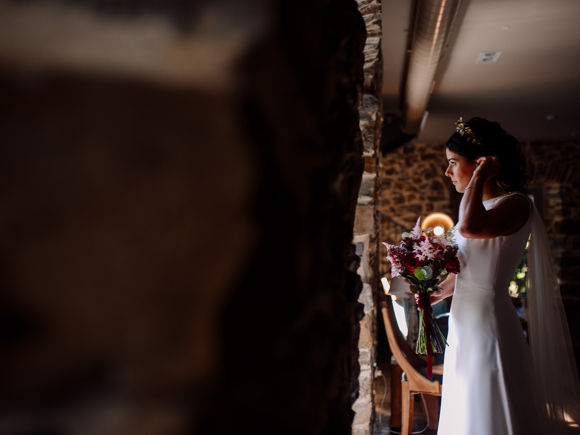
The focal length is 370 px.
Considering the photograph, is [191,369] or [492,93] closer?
[191,369]

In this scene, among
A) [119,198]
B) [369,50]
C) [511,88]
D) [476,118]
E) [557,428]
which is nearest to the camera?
[119,198]

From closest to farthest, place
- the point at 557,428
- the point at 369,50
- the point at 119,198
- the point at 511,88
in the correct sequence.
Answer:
the point at 119,198 < the point at 557,428 < the point at 369,50 < the point at 511,88

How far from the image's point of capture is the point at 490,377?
1.55m

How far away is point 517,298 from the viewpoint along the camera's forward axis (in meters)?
5.89

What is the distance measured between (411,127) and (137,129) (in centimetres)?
620

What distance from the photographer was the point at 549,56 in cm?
435

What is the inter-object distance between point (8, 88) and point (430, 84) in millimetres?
4766

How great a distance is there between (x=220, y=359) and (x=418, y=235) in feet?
5.69

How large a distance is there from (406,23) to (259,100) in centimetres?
389

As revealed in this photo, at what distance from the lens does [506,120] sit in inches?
268

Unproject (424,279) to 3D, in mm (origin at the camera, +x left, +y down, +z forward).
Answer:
(-641, 296, 1754)

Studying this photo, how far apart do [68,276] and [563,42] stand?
17.3 feet

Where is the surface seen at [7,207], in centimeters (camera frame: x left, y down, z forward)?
(16, -1, 21)

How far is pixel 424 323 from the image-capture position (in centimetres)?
184

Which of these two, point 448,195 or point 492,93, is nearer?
point 492,93

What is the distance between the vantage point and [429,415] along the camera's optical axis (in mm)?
2753

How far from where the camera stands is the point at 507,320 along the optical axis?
1.64 metres

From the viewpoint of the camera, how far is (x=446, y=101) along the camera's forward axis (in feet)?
18.8

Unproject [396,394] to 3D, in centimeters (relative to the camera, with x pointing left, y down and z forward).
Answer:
(-83, 138, 286)

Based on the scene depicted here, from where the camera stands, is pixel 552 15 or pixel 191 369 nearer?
pixel 191 369

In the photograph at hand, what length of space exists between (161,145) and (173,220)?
0.06m

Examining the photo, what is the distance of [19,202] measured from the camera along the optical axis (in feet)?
0.69
